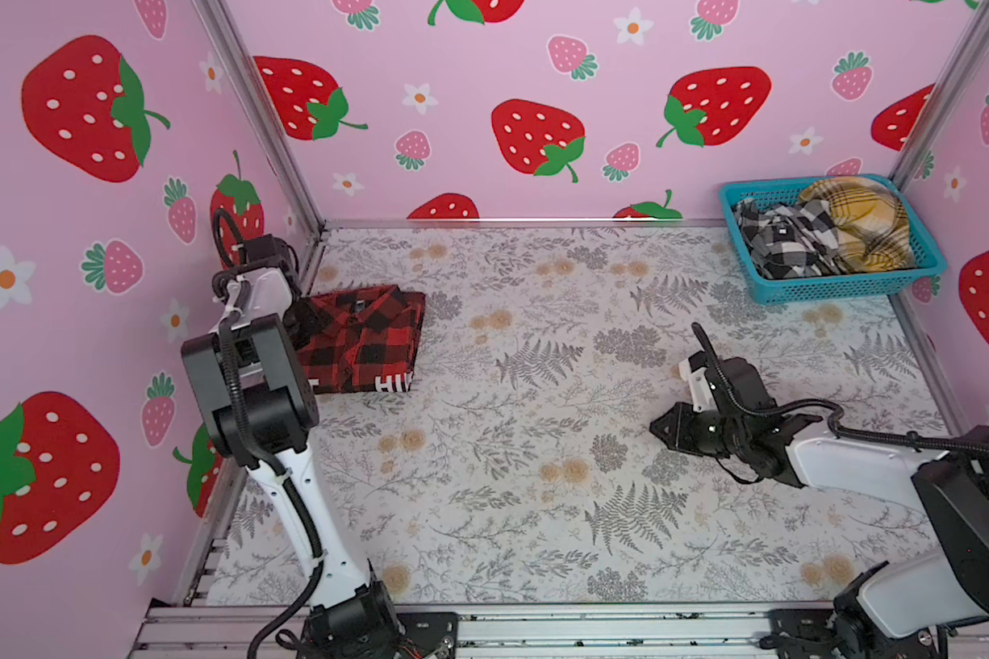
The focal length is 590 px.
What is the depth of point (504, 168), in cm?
115.9
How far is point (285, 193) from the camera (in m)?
1.17
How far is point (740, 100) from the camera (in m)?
1.06
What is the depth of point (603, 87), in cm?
103.7
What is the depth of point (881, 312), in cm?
109.8
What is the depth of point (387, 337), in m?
1.01
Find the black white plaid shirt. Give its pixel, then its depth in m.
(784, 241), 1.064 m
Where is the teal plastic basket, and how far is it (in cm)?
(814, 237), 109.0 cm
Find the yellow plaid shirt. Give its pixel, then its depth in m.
(871, 229), 1.086 m
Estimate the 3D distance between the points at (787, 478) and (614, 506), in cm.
29.0
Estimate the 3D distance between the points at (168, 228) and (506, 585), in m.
0.68
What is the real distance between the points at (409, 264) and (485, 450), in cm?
42.7
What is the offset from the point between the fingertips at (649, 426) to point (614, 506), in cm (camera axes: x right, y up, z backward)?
-5.8, -10.8, 4.1
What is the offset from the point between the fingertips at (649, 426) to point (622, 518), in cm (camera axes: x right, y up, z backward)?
-4.8, -12.1, 5.3
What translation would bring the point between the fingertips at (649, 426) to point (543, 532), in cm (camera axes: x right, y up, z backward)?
-16.2, -13.6, 6.6
